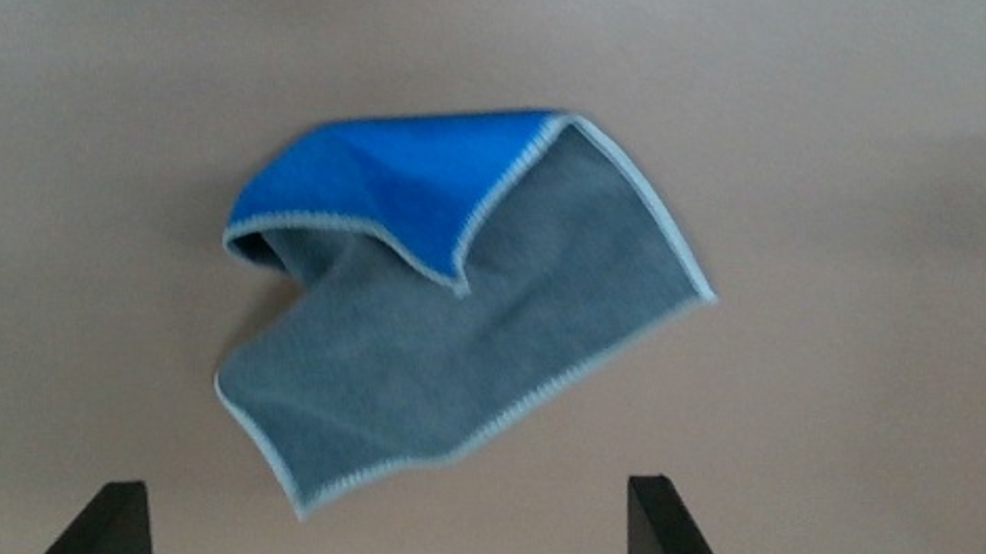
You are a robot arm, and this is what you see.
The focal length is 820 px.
Straight-line range from the fingertips to the cloth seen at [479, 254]: 202 millimeters.
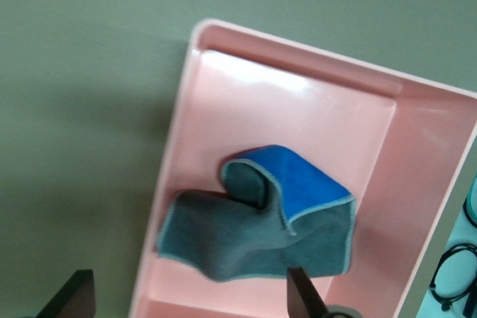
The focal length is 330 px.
Straight-line range from the fingertips to the pink tray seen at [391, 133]: 294 millimeters.
